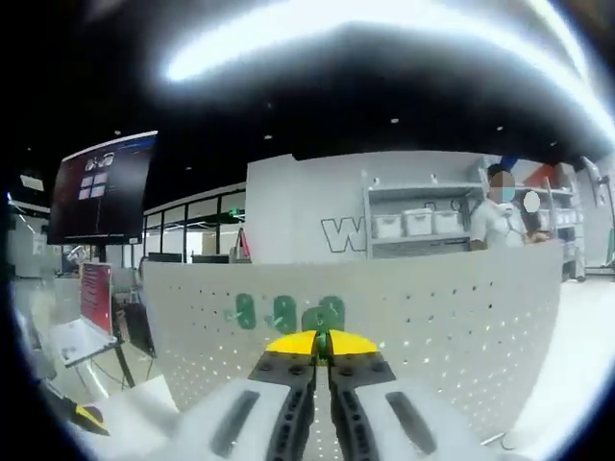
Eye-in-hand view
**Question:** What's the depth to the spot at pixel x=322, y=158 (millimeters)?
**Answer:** 2841 millimeters

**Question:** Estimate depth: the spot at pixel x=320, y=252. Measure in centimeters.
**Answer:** 269.0 centimeters

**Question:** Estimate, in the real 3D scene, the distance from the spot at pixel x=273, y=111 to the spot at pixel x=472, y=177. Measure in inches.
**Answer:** 110.5 inches

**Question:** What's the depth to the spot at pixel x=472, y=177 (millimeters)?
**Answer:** 2224 millimeters

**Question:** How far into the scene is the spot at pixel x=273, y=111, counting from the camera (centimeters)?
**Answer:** 201.2 centimeters

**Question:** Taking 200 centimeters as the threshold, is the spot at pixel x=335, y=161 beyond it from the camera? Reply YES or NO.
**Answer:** YES

